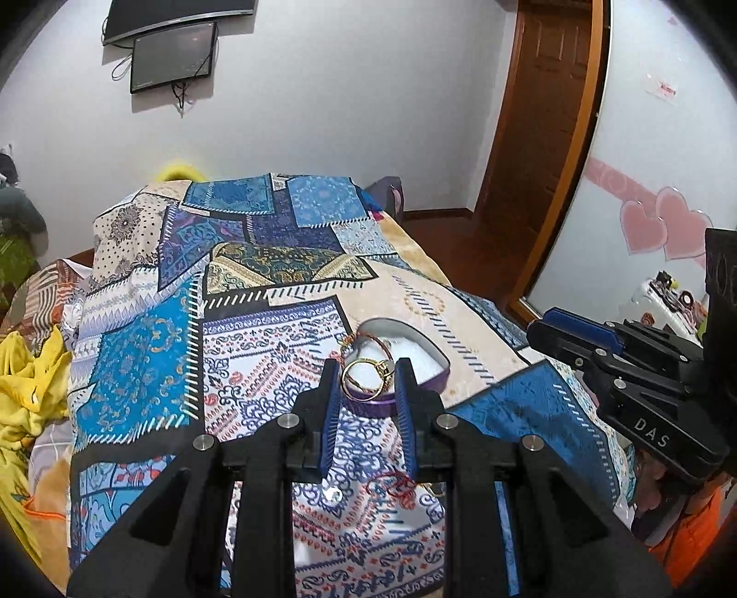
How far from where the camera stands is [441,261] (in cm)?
165.6

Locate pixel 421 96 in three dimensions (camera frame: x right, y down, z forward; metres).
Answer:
(0.316, -1.217, 1.390)

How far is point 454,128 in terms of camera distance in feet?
5.412

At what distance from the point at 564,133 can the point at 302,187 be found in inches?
65.03

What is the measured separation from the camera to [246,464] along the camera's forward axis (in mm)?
58

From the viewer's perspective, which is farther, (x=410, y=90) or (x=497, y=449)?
(x=410, y=90)

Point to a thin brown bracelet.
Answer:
[369,341]

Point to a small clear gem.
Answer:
(333, 493)

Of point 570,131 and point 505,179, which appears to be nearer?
point 570,131

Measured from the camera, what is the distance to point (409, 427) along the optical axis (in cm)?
7.9

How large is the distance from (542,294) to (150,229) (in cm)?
145.5

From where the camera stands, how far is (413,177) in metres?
1.781

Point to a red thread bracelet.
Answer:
[396,483]

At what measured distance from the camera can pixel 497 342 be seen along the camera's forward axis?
0.311 m

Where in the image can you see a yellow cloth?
[32, 391]

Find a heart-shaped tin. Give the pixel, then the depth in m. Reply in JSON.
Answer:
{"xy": [430, 348], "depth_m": 0.266}

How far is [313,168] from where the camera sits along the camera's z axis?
4.679 ft

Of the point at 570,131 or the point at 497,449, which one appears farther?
the point at 570,131

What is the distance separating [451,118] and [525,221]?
0.875 meters

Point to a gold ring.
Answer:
(367,378)

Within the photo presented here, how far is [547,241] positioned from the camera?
1.034m

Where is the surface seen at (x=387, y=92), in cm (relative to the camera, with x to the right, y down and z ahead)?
(10.3, -114.9, 129.5)
